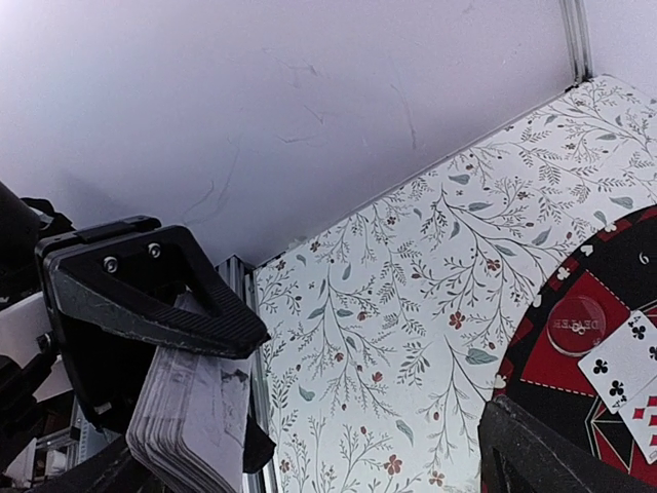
Next, the distance between point [454, 91] and point [377, 386]. Measure in inches. Leave out the unit. 17.1
Estimate depth: point [356, 477]. Measure in inches. Leave out the unit. 11.7
How far is point [258, 271] away from point [623, 251], in inches? Leave out the unit. 20.3
